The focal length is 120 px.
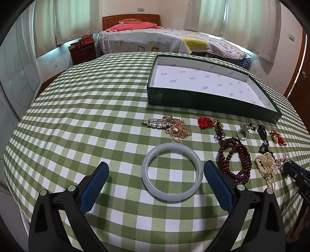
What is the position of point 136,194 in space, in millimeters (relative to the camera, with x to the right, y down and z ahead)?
(-22, 68, 111)

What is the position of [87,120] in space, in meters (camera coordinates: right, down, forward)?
(-0.117, -0.016, 0.177)

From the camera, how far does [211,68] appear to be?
31.6 cm

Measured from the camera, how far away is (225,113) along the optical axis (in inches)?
7.78

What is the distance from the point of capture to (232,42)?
1.12 m

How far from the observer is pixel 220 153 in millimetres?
140

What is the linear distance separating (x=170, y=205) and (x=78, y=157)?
129mm

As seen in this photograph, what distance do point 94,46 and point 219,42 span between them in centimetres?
187.6

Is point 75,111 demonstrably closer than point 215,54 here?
Yes

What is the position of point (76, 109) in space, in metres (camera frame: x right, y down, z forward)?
(-0.159, -0.039, 0.194)

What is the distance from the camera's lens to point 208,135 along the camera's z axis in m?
0.17

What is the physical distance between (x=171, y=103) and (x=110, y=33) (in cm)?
184.2

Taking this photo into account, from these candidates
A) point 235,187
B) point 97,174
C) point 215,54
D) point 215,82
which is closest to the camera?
point 235,187

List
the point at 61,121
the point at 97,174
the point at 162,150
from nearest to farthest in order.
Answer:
the point at 97,174, the point at 162,150, the point at 61,121

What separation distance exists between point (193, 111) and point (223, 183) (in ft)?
0.48

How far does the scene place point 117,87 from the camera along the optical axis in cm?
24.3

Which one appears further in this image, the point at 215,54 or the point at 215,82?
the point at 215,54

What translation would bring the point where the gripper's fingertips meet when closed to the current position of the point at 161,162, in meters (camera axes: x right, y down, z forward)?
(0.006, 0.004, 0.007)

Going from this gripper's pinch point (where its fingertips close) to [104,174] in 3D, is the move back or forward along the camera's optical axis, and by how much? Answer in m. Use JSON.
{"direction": "back", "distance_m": 0.031}

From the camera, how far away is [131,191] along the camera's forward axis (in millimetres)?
113

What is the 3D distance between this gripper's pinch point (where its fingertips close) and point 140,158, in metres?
0.02

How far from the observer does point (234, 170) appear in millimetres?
127

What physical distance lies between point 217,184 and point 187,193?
3.8 cm

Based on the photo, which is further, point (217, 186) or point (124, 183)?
point (124, 183)

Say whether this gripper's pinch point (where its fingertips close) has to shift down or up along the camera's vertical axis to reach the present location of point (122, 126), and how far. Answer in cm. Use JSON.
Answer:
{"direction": "up", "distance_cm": 3.9}

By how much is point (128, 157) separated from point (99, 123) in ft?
0.27

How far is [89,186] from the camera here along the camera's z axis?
0.07m
